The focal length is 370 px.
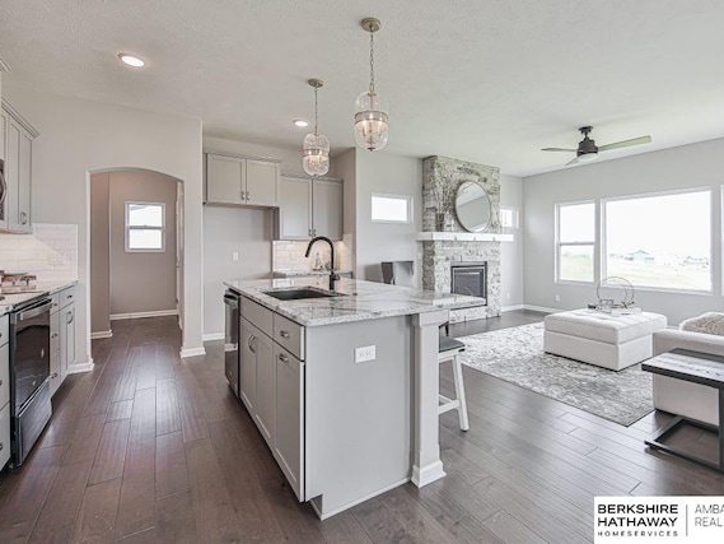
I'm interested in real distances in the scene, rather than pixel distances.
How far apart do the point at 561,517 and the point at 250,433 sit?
6.21ft

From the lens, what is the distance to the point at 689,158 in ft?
18.1

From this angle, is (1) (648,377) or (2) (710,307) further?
(2) (710,307)

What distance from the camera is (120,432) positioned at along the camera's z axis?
2.56m

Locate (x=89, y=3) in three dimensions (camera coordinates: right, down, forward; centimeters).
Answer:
(-176, -174, 243)

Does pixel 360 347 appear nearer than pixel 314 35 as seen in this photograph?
Yes

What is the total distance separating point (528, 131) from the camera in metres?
5.01

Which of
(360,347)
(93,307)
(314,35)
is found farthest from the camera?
(93,307)

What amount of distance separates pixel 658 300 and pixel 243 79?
267 inches

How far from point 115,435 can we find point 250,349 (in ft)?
3.43

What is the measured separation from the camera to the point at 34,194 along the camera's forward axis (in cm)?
372

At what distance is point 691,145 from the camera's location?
547 cm

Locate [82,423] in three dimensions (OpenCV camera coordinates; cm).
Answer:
(-201, 109, 269)

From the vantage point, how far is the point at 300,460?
170 cm

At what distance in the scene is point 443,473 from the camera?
2038 millimetres

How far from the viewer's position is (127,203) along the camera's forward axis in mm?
6947

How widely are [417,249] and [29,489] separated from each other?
5.46m

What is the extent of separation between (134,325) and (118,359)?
2.33m

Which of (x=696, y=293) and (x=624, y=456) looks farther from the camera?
(x=696, y=293)

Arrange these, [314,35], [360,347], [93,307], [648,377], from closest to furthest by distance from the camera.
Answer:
1. [360,347]
2. [314,35]
3. [648,377]
4. [93,307]

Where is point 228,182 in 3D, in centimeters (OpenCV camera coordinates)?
(-179, -120, 499)

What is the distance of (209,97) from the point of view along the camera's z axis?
12.7 ft

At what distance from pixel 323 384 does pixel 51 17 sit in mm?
3105
